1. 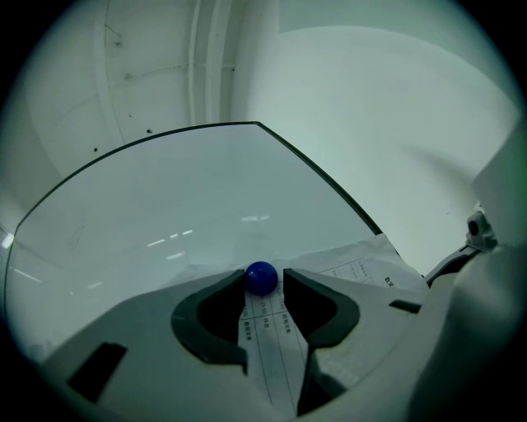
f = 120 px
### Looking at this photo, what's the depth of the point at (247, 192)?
6.7 inches

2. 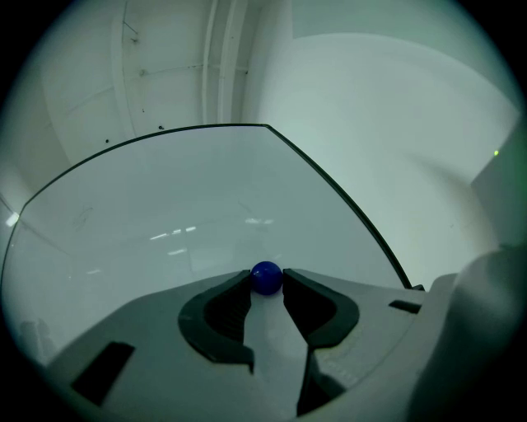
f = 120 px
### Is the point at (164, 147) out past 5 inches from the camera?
Yes

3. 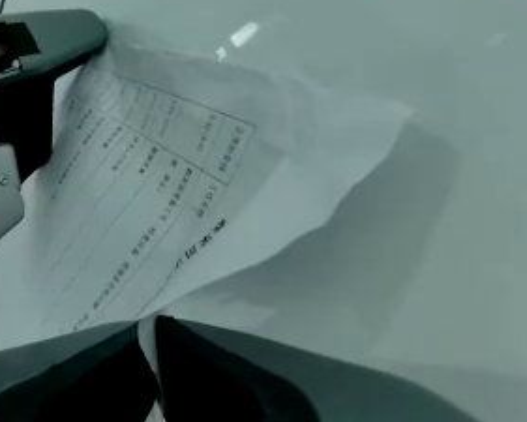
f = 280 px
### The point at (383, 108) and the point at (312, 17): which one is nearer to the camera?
The point at (312, 17)

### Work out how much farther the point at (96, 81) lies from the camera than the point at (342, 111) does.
1.4 inches

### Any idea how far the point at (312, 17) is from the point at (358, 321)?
4.4 inches

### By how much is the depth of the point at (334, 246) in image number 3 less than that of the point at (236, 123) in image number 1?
8.5 inches

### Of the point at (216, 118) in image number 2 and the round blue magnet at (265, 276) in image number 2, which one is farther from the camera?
The point at (216, 118) in image number 2

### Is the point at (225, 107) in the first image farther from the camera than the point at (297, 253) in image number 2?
Yes

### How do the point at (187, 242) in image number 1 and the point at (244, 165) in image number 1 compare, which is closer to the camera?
The point at (187, 242) in image number 1

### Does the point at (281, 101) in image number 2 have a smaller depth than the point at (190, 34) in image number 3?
No

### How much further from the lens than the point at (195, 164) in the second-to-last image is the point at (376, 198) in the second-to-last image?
11.2 inches

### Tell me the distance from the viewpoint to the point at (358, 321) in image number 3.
4.3 inches

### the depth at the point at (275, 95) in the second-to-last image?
37.3 inches

